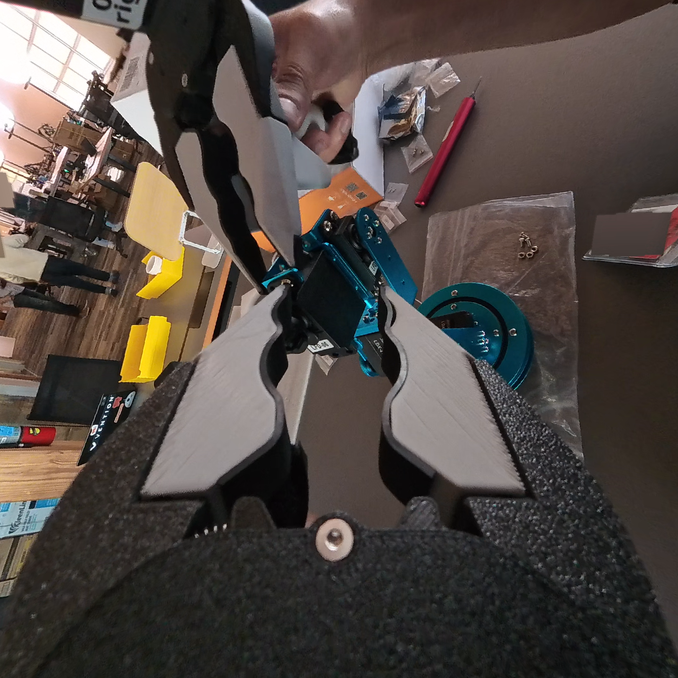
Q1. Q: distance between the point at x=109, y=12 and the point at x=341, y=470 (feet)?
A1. approx. 1.6 feet

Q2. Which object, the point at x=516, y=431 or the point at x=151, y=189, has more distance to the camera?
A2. the point at x=151, y=189

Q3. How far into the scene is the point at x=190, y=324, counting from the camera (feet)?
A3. approx. 4.8 feet

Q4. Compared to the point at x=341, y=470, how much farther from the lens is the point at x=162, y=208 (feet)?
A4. approx. 2.7 feet

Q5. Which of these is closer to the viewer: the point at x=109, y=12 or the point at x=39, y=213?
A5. the point at x=109, y=12

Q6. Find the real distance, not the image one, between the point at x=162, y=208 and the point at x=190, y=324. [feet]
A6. approx. 1.6 feet

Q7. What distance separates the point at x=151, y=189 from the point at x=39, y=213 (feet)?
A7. approx. 17.0 feet

